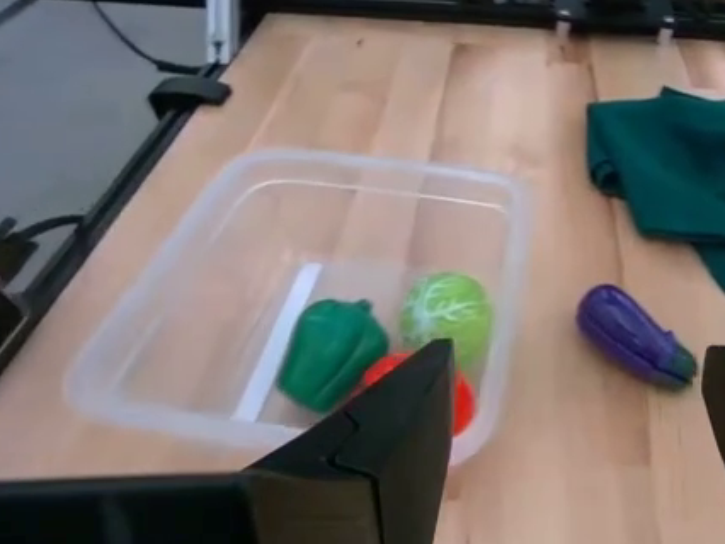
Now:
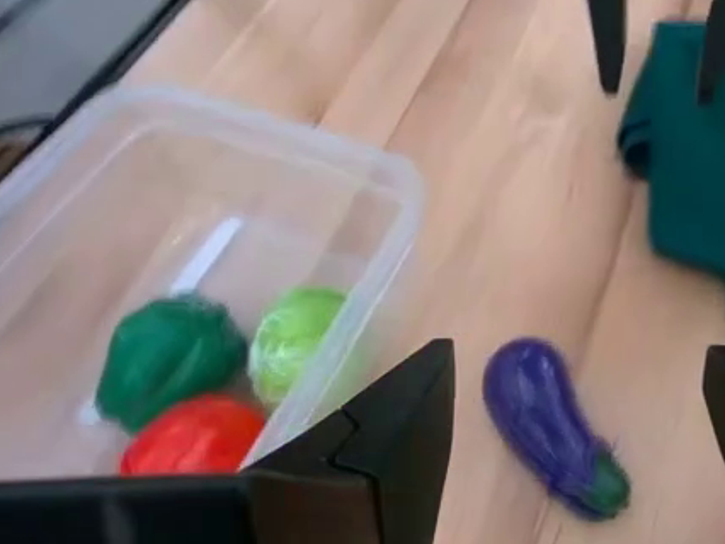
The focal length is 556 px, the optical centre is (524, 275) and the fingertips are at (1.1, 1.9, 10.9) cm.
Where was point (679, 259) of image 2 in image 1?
[658, 236]
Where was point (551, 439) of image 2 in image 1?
[643, 339]
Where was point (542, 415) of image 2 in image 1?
[630, 326]
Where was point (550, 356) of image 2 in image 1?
[620, 292]
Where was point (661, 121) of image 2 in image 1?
[620, 158]
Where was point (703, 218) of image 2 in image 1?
[669, 206]
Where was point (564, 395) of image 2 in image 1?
[640, 311]
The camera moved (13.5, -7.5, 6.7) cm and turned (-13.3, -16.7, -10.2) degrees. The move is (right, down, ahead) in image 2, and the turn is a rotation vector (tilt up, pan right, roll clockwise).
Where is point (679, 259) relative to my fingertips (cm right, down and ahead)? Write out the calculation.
Match in image 1: (658, 236)
Lens distortion: small
Corrected for the turn = (658, 236) rotated by (13.3, 16.7, 10.2) degrees = (877, 133)
Parallax in x = 877 - 679 = 198 px
Pixels from centre = 877 - 524 = 353 px
Depth = (focal length × move right - pixels from centre × move ahead) / parallax = (556 × 13.5 - 353 × 6.7) / 198 = (7506 - 2365.1) / 198 = 5140.9 / 198 = 26.0 cm
Right of the camera = (x - centre x) × depth / focal length = (679 - 524) × 26.0 / 556 = 7.2 cm
Down from the camera = (y - centre y) × depth / focal length = (259 - 275) × 26.0 / 556 = -0.7 cm
Offset = (right, down, depth) - fingertips = (7.2, -0.7, 26.0) - (1.1, 1.9, 10.9) = (6.1, -2.6, 15.1) cm
Between the fingers? no
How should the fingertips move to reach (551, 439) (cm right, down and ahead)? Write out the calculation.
Match in image 1: (643, 339)
Lens distortion: small
Corrected for the turn = (643, 339) rotated by (13.3, 16.7, 10.2) degrees = (825, 247)
Parallax in x = 825 - 551 = 274 px
Pixels from centre = 825 - 524 = 301 px
Depth = (focal length × move right - pixels from centre × move ahead) / parallax = (556 × 13.5 - 301 × 6.7) / 274 = (7506 - 2016.7) / 274 = 5489.3 / 274 = 20.0 cm
Right of the camera = (x - centre x) × depth / focal length = (551 - 524) × 20.0 / 556 = 1.0 cm
Down from the camera = (y - centre y) × depth / focal length = (439 - 275) × 20.0 / 556 = 5.9 cm
Offset = (right, down, depth) - fingertips = (1.0, 5.9, 20.0) - (1.1, 1.9, 10.9) = (-0.1, 4.0, 9.1) cm
Between the fingers? no
